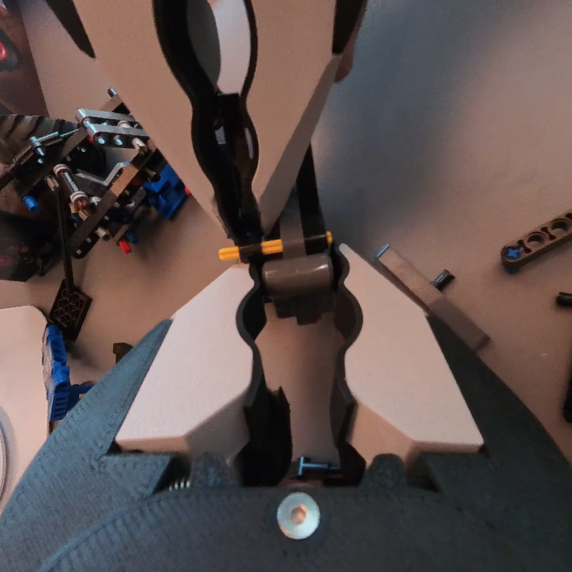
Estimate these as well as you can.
Prompt: closer to camera: the point at column 501, row 558 or the point at column 442, row 6?
Response: The point at column 501, row 558

Prompt: Can you estimate how far the point at column 267, row 185 is from the point at column 156, row 387? A rough figure will do.
Response: 6 cm

Prompt: Which is the far one, the point at column 135, row 333 or the point at column 267, row 185?
Response: The point at column 135, row 333

Prompt: In this picture, how far from the camera is the point at column 217, row 198? A rough figure will do.
Response: 11 cm

